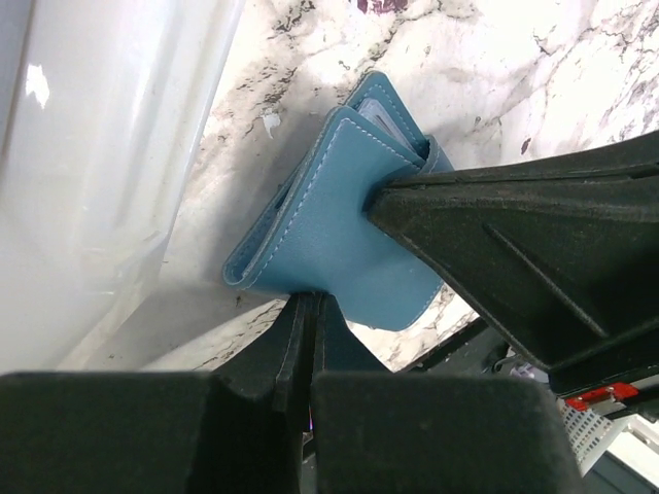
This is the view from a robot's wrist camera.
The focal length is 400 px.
[request] What is the Euclidean distance between the surface at <549, 332> and the surface at <521, 281> (millimetres)?
[reply] ~23 millimetres
[request] What is the Euclidean distance between the surface at <342, 55> and the surface at <253, 439> (millimetres)?
[reply] ~113 millimetres
[request] What is the Euclidean distance between the surface at <374, 97> and the surface at <139, 103> (millimetres)?
[reply] ~74 millimetres
[request] farther from camera: the surface at <549, 332> than the surface at <139, 103>? (yes/no)
[reply] yes
[request] Looking at this photo, what's the depth of the surface at <521, 281> (millimetres)?
[reply] ~128 millimetres
[request] The surface at <374, 97> and the surface at <253, 439>: which is further from the camera?
[reply] the surface at <374, 97>
[request] Range to the surface at <342, 55> (millimetres)?
[reply] ~124 millimetres
